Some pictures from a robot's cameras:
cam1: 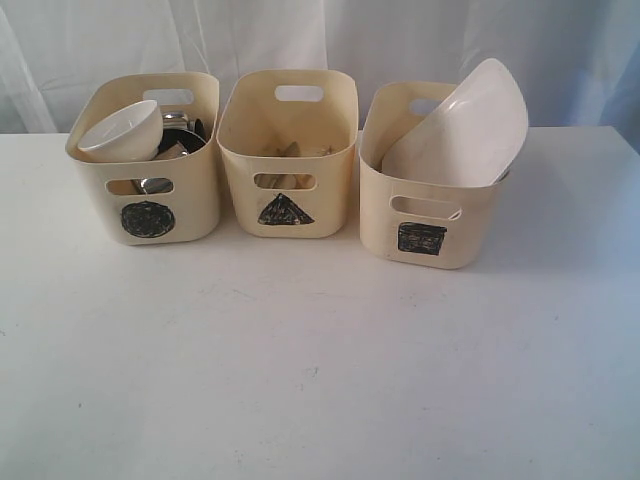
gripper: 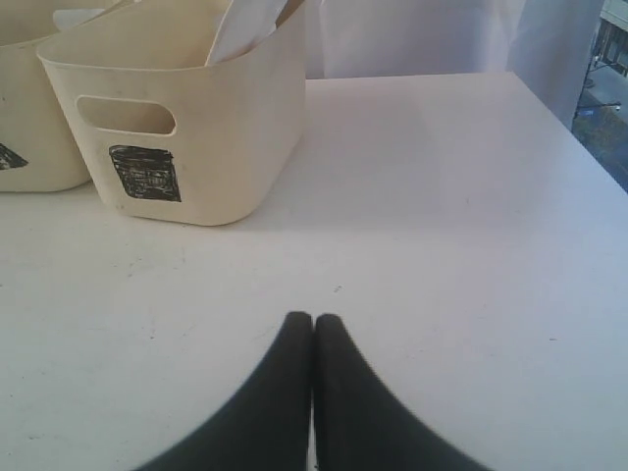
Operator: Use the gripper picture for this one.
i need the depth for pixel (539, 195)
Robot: roughly 16.6 in
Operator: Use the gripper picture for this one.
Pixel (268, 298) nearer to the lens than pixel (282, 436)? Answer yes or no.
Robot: no
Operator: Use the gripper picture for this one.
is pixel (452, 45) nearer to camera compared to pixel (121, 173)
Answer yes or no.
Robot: no
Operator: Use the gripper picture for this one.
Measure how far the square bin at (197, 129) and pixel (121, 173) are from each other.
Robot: roughly 3.3 in
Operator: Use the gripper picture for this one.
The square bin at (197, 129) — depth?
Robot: roughly 13.4 in
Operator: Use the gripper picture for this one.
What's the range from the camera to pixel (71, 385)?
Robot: roughly 11.3 in
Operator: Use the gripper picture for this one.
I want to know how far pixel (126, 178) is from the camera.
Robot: roughly 15.1 in
